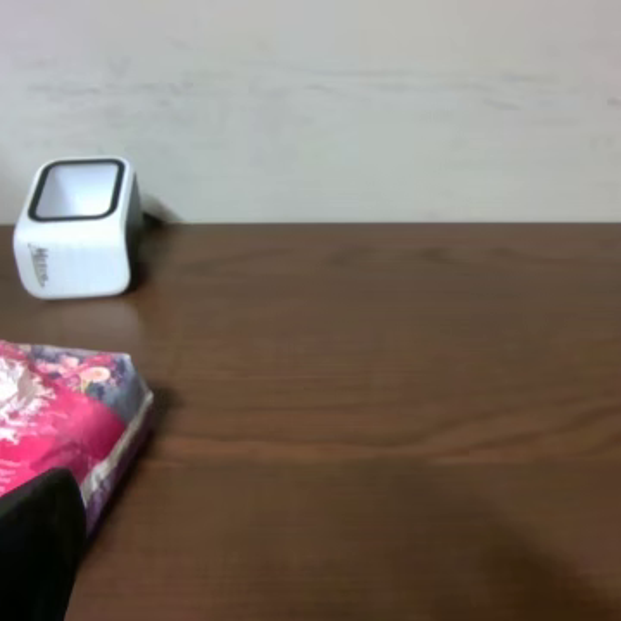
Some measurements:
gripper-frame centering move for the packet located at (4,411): 164mm left, then 81mm down
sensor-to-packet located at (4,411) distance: 260mm
